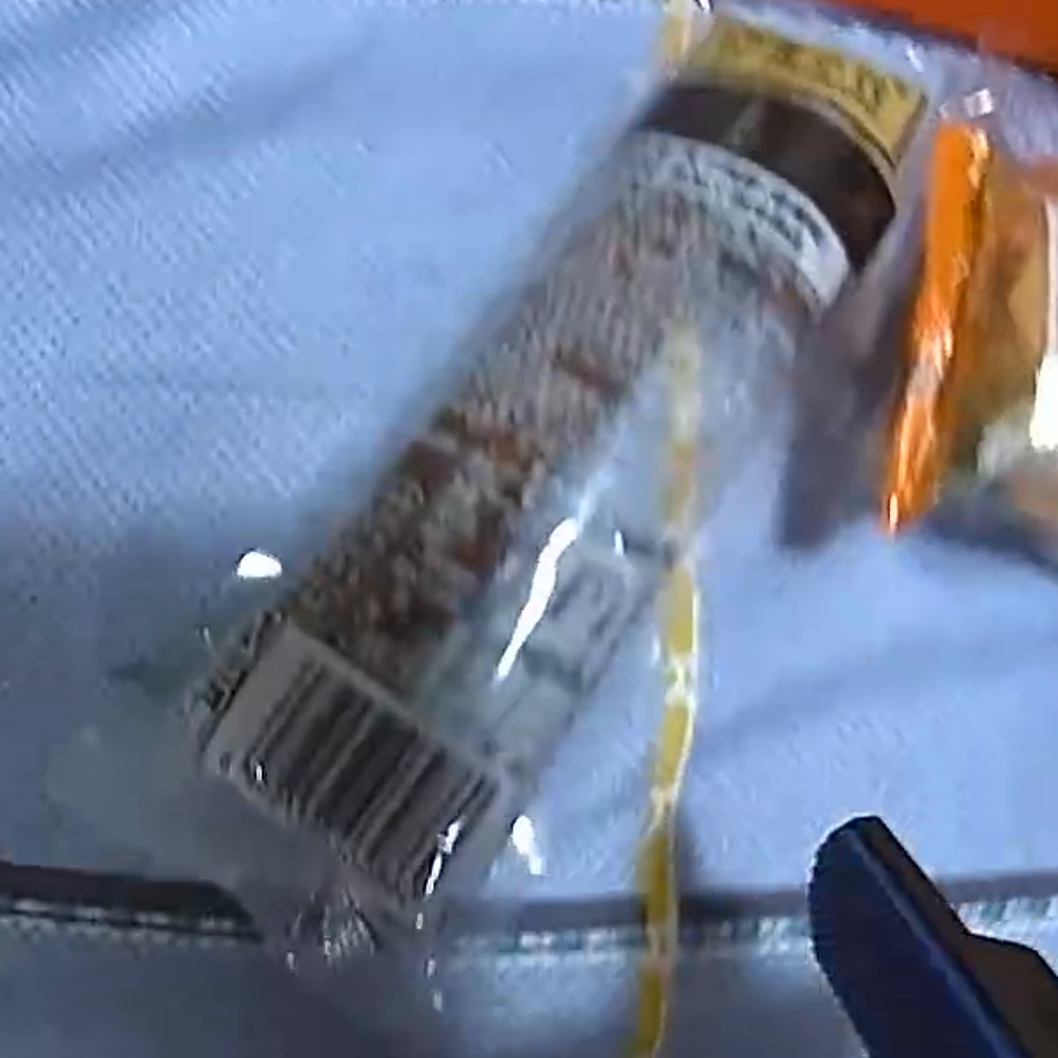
Is less or more of the barcode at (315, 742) found on the photo's left half than on its right half?
Answer:
more
Would a small pan to the left move the barcode closer to the edge of the picture?
Answer:
no
